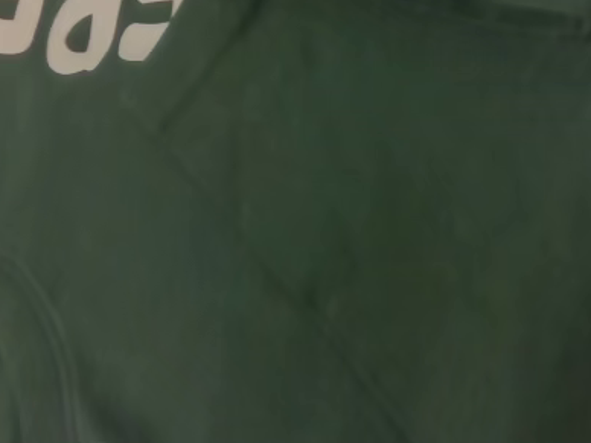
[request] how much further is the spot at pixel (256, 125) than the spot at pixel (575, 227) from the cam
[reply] 2.3 in.
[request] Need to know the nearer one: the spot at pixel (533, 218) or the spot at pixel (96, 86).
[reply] The spot at pixel (533, 218).
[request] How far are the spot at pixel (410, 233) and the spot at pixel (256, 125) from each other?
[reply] 2.5 in.
